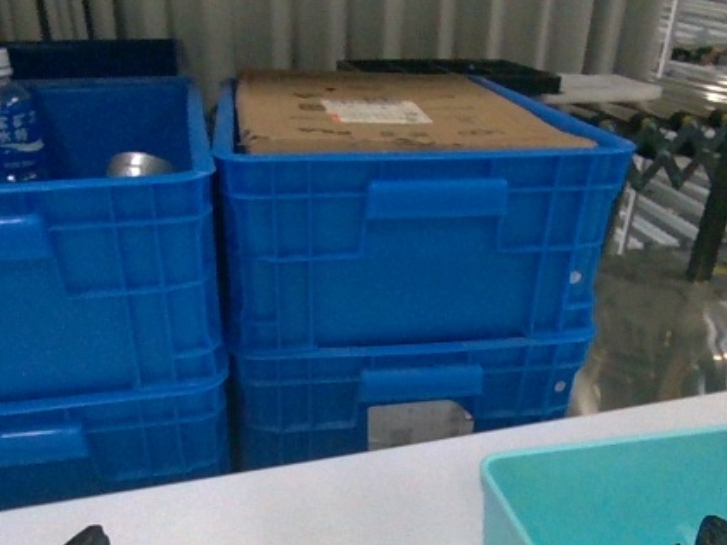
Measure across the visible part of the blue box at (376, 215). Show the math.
Physical size ~ 30.7 cm
Edge pixels: (223, 219), (609, 211)
Apparent size = sqrt((609 - 223)**2 + (219 - 211)**2) = 386 px
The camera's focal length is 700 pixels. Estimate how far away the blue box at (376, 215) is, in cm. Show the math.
Distance = focal length * physical size / apparent size = 700 * 30.7 / 386 = 55.7 cm
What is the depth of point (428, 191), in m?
0.50
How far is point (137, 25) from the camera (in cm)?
174.8
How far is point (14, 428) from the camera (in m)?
0.51
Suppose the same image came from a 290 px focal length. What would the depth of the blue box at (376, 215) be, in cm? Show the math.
Distance = focal length * physical size / apparent size = 290 * 30.7 / 386 = 23.1 cm
